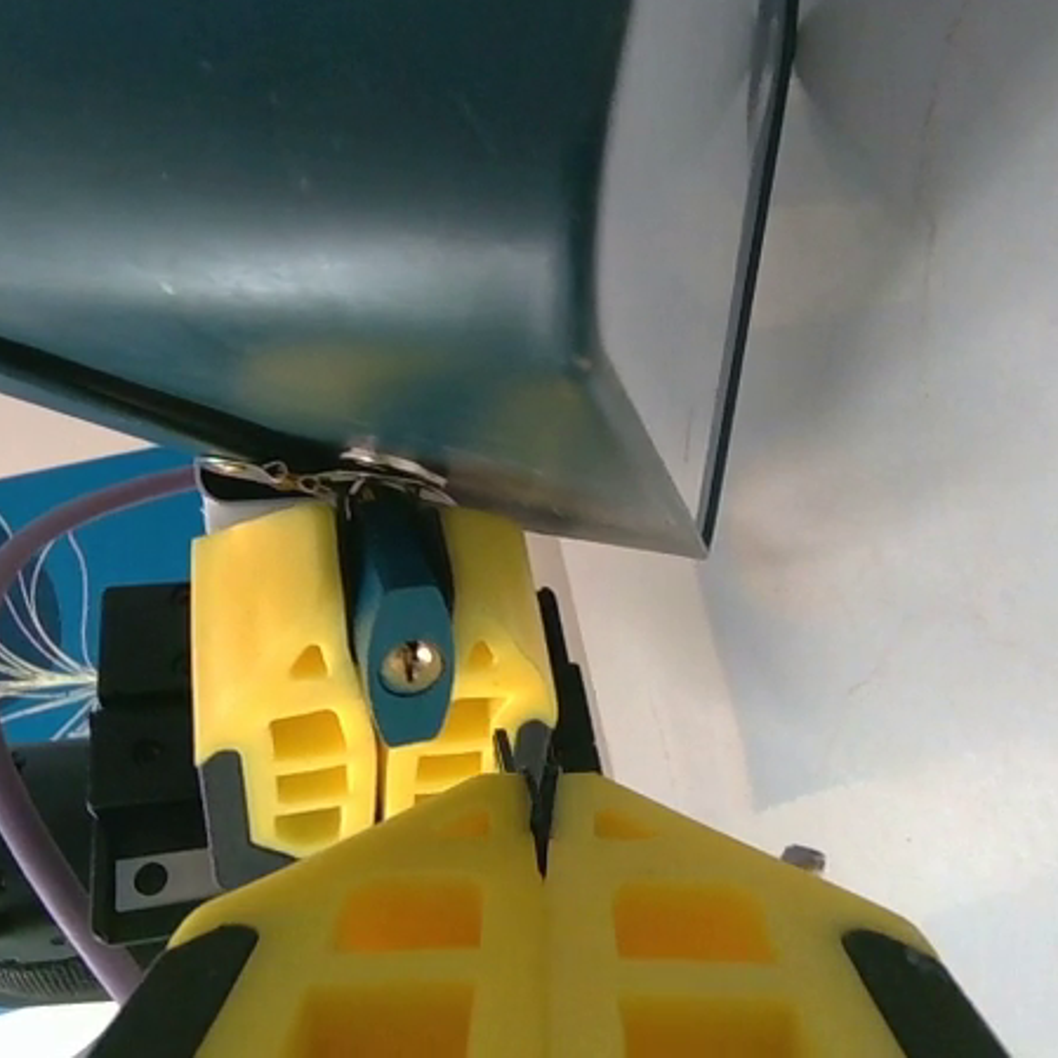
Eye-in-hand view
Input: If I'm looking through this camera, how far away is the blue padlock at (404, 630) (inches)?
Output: 4.5 inches
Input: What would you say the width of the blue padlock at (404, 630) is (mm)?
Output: 14 millimetres
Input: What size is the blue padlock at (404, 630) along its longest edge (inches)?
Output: 1.3 inches
